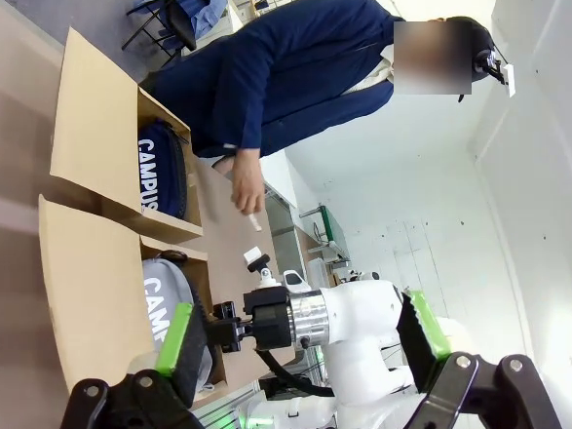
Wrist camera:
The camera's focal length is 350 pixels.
If I drew a straight line from pixel [471, 132] to pixel [328, 417], how long would it be, in meters?
Answer: 3.41 meters
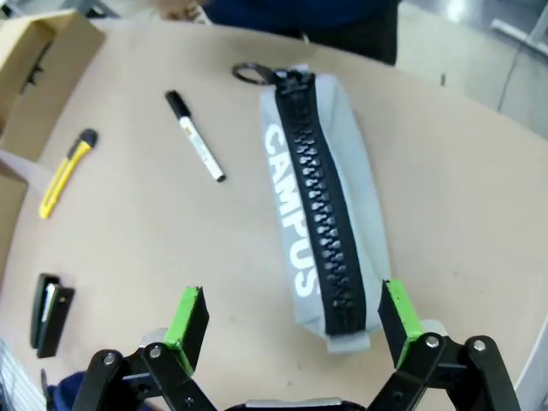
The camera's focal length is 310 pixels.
If I drew a straight line from pixel [458, 225] to pixel [155, 359], how long would it be, in meters?
Answer: 0.27 meters
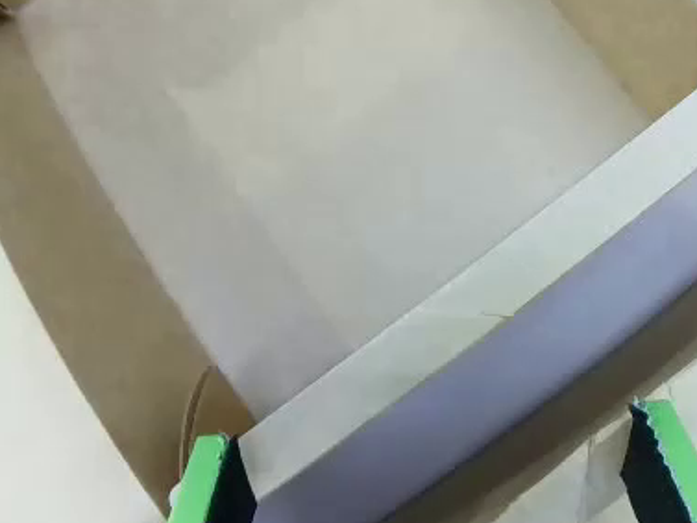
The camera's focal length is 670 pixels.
If I drew a straight line from pixel [455, 307] to pixel [466, 117], how long would it be, in meters?
Answer: 0.12 meters
